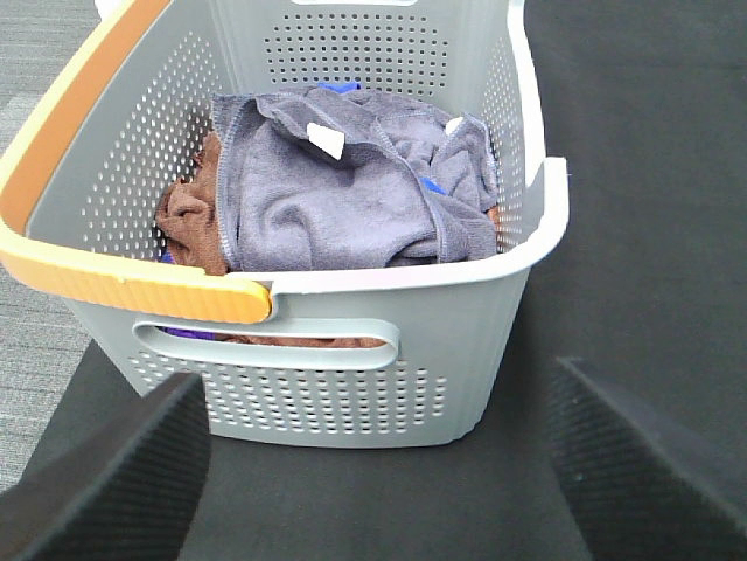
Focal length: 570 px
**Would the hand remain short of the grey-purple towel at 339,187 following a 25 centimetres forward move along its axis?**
yes

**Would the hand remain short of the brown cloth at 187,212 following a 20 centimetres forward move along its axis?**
yes

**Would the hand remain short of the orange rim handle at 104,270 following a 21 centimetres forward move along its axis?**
no

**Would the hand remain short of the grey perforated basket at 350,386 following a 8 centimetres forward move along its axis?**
yes

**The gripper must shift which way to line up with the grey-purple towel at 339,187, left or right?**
left

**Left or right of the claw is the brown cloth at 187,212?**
left

